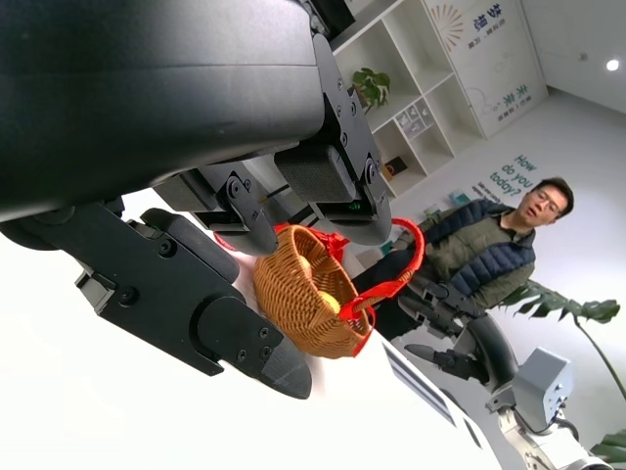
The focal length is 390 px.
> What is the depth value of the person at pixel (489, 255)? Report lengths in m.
2.01
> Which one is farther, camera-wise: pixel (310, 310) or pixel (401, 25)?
pixel (401, 25)
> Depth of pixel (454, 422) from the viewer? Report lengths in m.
1.04
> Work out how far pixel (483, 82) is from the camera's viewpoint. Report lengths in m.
3.66
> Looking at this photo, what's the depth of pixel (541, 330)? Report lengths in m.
2.59
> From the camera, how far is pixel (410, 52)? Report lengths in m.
3.71
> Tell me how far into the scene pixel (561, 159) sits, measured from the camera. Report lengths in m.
3.26
